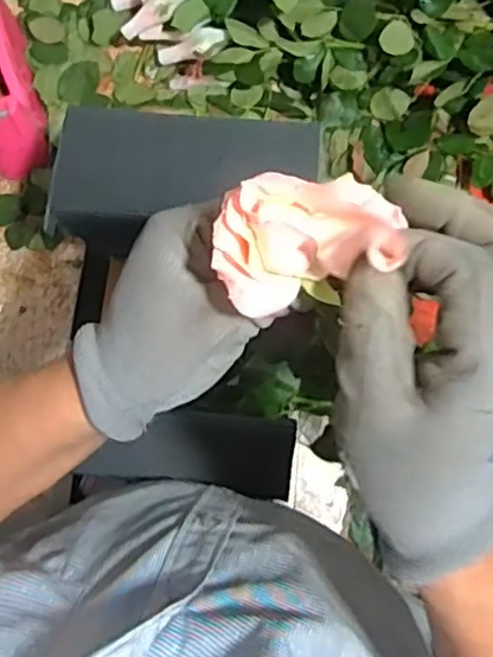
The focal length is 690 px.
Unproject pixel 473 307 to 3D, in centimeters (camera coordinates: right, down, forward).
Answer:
(8.3, -0.9, 25.5)

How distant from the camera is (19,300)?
2.292 feet

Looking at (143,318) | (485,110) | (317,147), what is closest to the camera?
(143,318)

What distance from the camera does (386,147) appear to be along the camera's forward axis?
714 millimetres

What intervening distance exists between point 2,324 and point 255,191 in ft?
1.600

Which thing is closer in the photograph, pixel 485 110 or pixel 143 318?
pixel 143 318

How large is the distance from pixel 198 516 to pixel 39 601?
0.390 feet

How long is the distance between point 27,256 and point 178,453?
1.020ft

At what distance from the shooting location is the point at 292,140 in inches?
21.40

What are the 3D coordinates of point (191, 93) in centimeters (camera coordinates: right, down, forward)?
(-6.0, -25.6, 71.1)

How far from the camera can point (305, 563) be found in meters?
0.405

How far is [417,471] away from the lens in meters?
0.277

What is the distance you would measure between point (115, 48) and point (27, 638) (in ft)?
1.999

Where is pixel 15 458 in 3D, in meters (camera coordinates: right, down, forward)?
(-0.109, 0.058, 0.341)

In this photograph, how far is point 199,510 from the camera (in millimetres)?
438

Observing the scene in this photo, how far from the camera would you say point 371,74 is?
2.283ft

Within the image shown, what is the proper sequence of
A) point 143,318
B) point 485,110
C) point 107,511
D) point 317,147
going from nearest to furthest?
point 143,318 < point 107,511 < point 317,147 < point 485,110

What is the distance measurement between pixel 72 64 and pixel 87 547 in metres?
0.529

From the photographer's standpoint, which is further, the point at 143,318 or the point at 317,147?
the point at 317,147

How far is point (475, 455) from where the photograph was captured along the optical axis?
0.269 m

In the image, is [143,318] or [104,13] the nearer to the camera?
[143,318]

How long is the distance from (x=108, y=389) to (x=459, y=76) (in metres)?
0.536

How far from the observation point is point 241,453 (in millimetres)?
496
